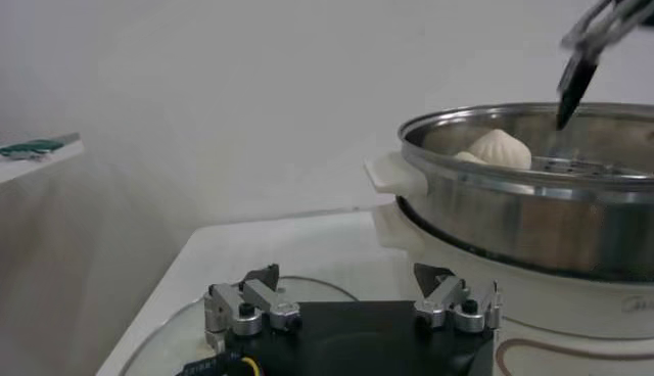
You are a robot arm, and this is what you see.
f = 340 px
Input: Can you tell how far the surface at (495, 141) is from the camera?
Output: Roughly 0.401 meters.
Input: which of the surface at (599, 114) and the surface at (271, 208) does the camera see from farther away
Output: The surface at (271, 208).
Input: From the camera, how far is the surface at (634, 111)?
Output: Roughly 0.374 meters.
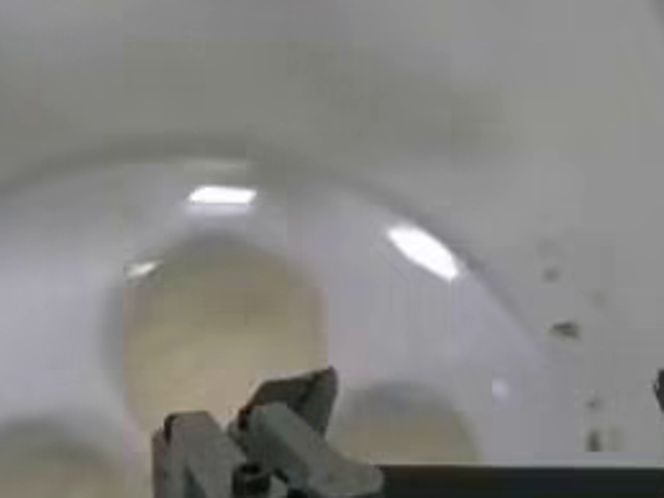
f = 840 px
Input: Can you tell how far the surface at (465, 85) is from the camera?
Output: Roughly 0.452 meters.
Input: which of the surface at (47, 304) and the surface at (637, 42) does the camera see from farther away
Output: The surface at (637, 42).
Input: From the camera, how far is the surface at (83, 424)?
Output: Roughly 0.334 meters.
